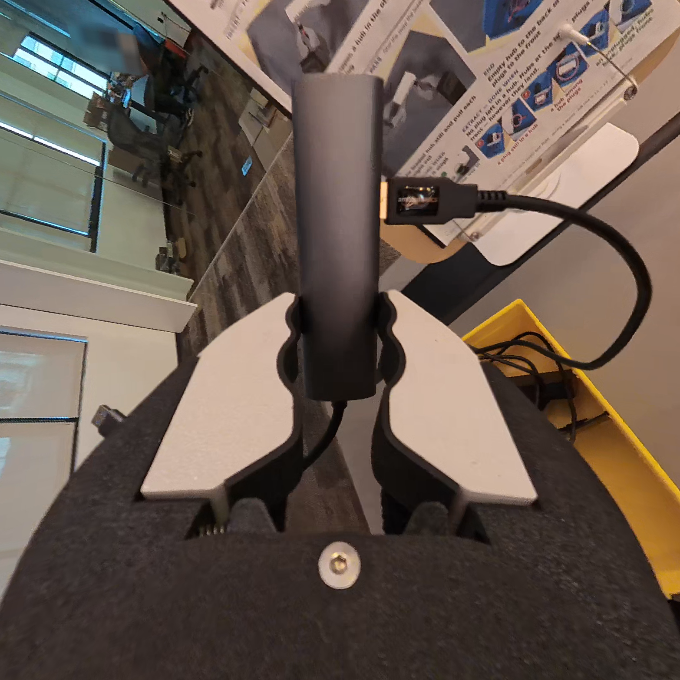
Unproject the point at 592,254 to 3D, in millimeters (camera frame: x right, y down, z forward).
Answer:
(331, -114, 450)

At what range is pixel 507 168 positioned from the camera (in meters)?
0.378

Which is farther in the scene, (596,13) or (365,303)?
(596,13)

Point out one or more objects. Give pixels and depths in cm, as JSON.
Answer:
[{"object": "hub", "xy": [334, 218], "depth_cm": 10.9}]

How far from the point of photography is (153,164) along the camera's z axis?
3813 mm

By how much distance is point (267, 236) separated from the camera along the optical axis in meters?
2.573

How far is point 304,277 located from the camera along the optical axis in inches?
4.70

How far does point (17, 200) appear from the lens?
11.106ft

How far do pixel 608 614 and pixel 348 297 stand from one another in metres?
0.093

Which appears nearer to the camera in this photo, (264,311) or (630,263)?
(264,311)

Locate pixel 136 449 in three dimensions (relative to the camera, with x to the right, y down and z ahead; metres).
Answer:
(-0.040, 0.021, 0.071)

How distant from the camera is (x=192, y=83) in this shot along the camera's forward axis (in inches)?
177.30

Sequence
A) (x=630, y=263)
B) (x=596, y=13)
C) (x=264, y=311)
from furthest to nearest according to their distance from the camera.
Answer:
(x=596, y=13) → (x=630, y=263) → (x=264, y=311)

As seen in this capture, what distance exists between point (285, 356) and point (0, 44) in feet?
24.301

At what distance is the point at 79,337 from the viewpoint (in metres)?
2.871

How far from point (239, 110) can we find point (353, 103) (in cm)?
417.1

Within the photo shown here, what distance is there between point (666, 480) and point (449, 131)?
1.244 feet

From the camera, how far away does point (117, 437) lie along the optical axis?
73 millimetres
